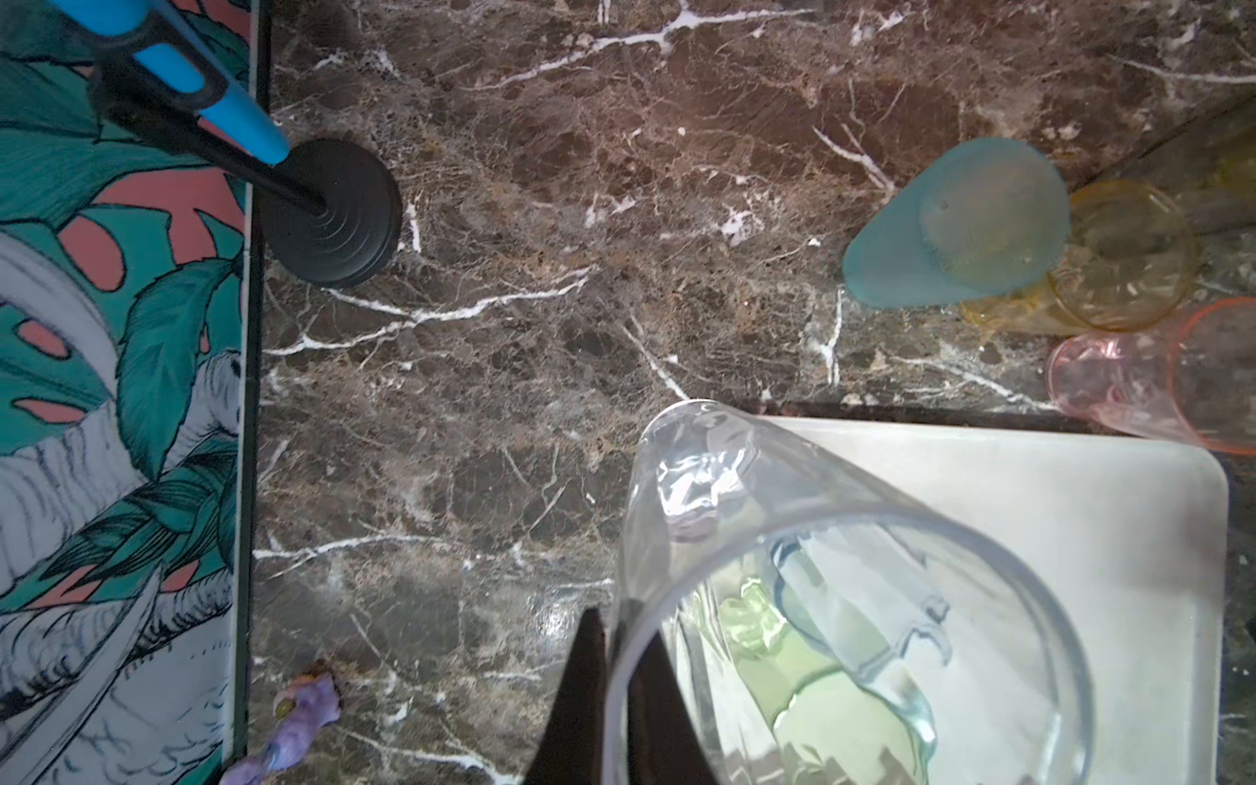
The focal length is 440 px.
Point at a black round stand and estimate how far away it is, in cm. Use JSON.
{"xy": [333, 246], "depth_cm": 35.2}
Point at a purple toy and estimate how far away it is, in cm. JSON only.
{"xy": [311, 698], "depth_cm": 34.3}
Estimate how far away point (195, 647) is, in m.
0.39
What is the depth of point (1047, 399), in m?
0.34
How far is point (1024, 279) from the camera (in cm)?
23.3
